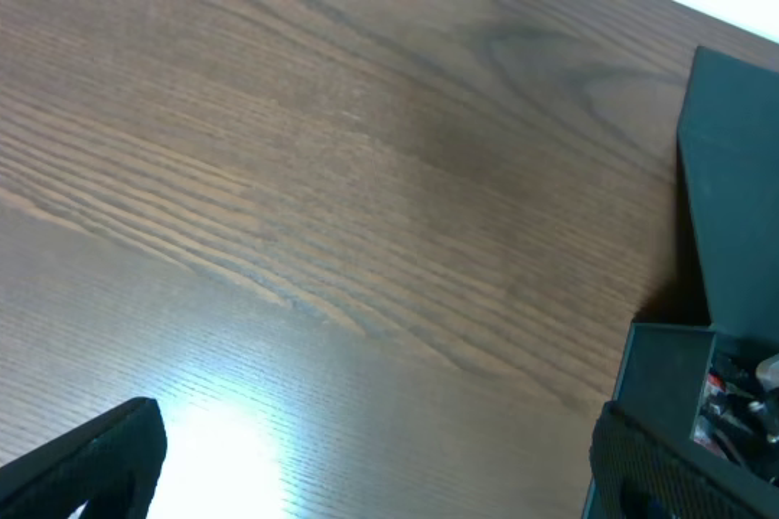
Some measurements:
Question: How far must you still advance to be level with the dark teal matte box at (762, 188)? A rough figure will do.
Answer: about 29 centimetres

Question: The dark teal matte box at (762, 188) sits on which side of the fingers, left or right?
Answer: right

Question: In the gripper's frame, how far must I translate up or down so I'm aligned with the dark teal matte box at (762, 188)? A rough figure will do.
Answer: down by 4 centimetres

